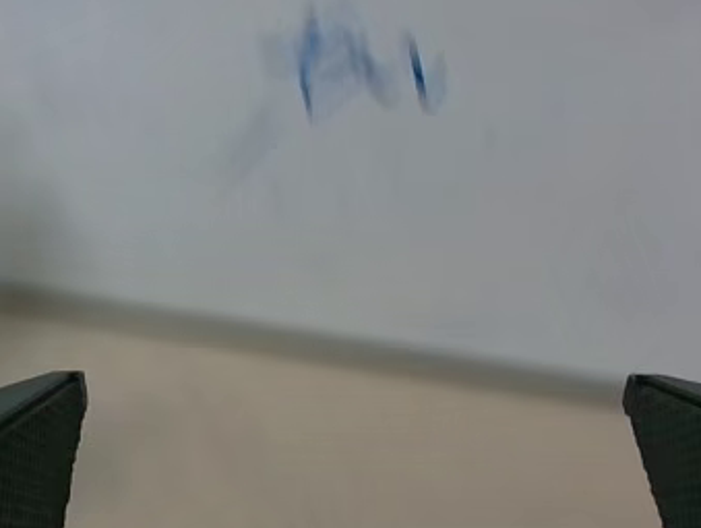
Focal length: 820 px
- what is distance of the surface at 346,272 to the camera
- 26.5 cm
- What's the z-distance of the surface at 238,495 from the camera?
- 23.1 cm
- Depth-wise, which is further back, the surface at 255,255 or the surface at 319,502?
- the surface at 255,255
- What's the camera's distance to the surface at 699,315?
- 24.5 cm
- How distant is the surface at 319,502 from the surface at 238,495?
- 2.3 cm
